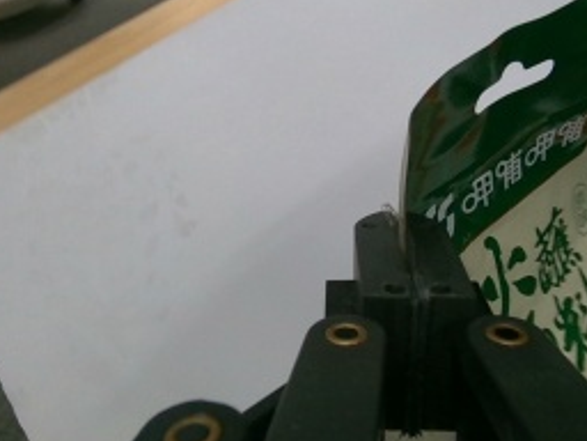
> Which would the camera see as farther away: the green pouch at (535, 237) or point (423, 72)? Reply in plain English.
I'd go with point (423, 72).
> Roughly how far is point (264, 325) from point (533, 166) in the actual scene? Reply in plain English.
That's roughly 163 mm.
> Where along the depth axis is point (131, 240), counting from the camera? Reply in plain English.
I'd say 308 mm.
